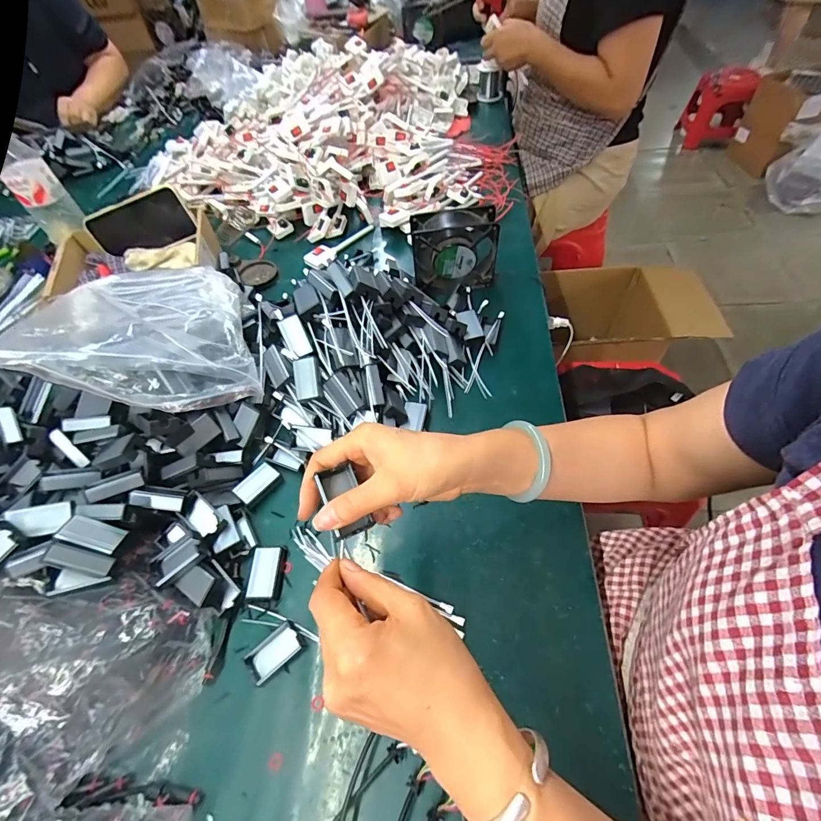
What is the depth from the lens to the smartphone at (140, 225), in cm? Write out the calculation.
Edge pixels: (94, 238), (185, 206)
Actual span parallel to the image plane ≈ 15.5 cm
Apparent span = √((185 − 94)² + (238 − 206)²) = 96 px
Focal length ≈ 410 px
Distance from the camera = focal length × actual span ÷ apparent span = 410 × 15.5 ÷ 96 = 66.2 cm
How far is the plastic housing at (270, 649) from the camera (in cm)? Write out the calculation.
Edge pixels: (253, 673), (298, 632)
Actual span parallel to the image plane ≈ 5.9 cm
Apparent span = √((298 − 253)² + (673 − 632)²) = 61 px
Distance from the camera = focal length × actual span ÷ apparent span = 410 × 5.9 ÷ 61 = 39.7 cm
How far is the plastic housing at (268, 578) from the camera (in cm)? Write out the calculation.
Edge pixels: (272, 547), (260, 602)
Actual span parallel to the image plane ≈ 5.9 cm
Apparent span = √((272 − 260)² + (602 − 547)²) = 56 px
Distance from the camera = focal length × actual span ÷ apparent span = 410 × 5.9 ÷ 56 = 43.2 cm
